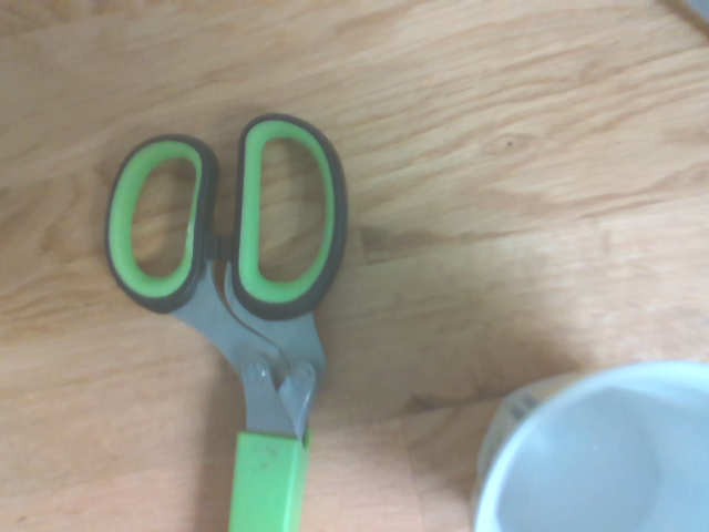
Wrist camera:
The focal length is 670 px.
Depth of the spot at (287, 498) from the viewer? Answer: 194mm
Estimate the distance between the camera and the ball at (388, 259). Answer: There isn't a ball in this view.
At which pixel can you see the cup, and how far away, in mm? Answer: (604, 448), 211mm
Estimate the distance that separates the spot at (625, 150) and the spot at (632, 74). Answer: 24mm
